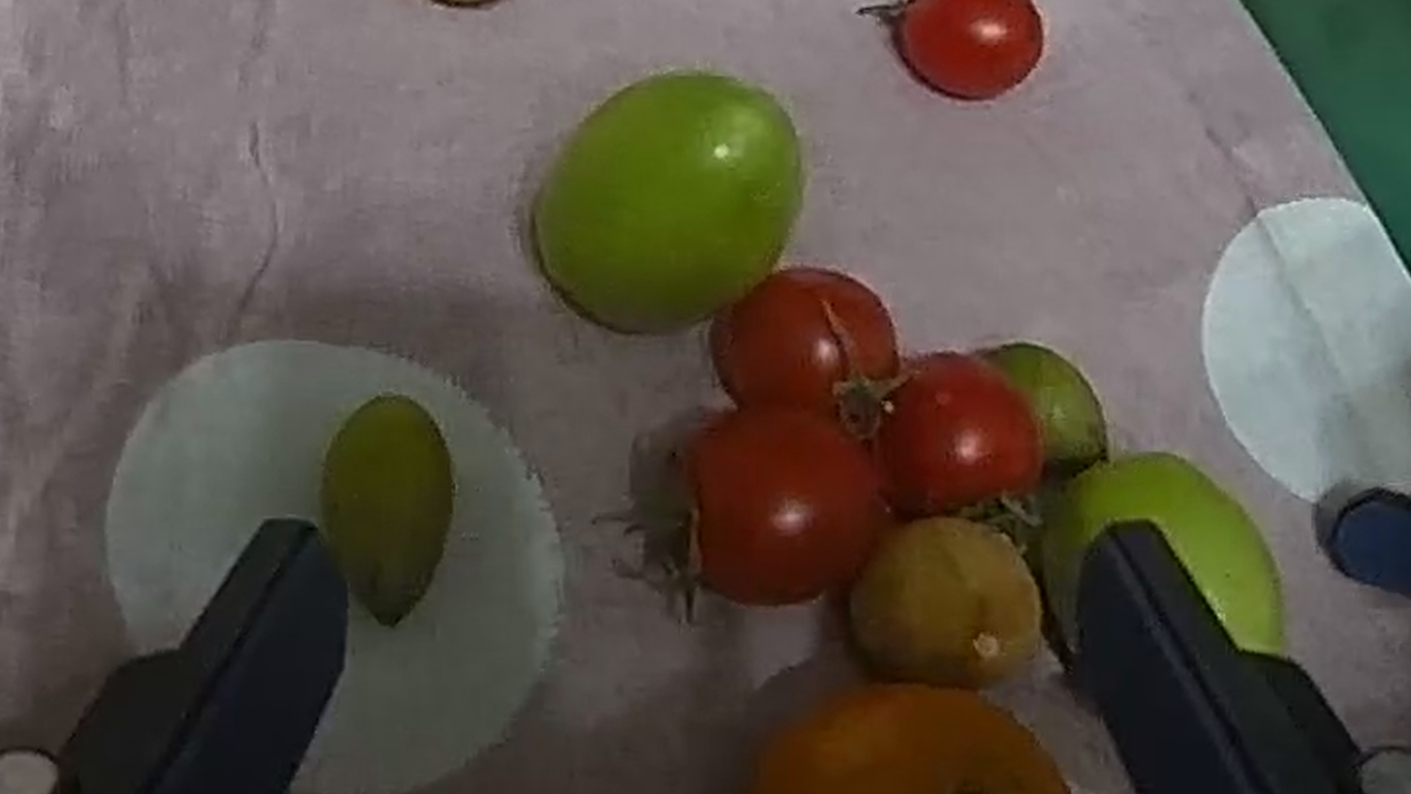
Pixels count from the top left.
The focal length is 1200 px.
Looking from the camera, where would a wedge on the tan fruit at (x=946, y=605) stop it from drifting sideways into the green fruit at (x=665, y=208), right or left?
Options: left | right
left

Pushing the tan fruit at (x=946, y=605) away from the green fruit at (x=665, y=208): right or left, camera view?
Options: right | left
right

